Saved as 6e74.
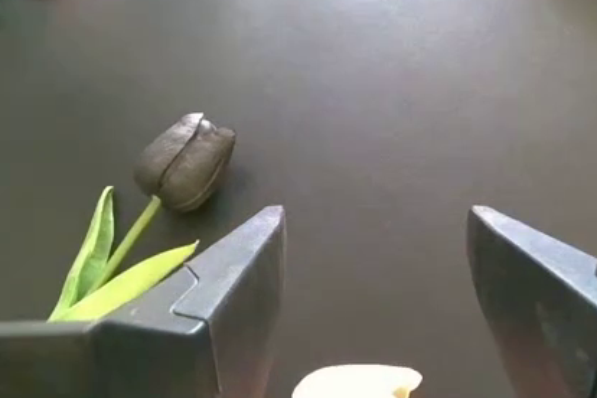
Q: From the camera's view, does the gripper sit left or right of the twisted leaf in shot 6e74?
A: Right.
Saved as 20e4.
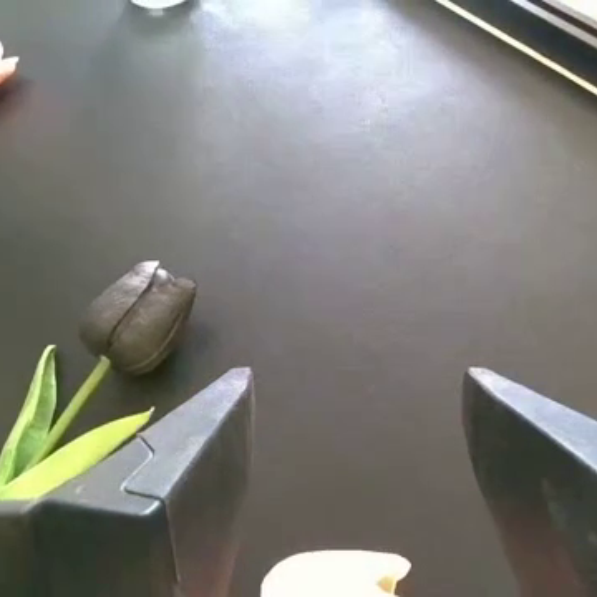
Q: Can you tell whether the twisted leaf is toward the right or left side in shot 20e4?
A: Left.
